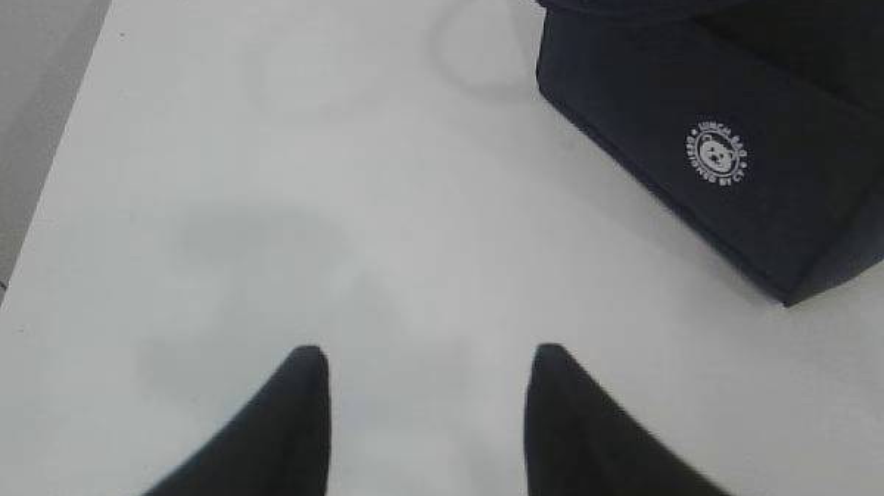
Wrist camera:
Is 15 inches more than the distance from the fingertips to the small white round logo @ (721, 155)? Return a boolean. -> true
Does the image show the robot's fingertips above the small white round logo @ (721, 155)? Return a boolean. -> false
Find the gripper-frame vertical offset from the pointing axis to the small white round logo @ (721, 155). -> down by 1.1 inches
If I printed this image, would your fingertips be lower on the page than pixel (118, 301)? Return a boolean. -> true
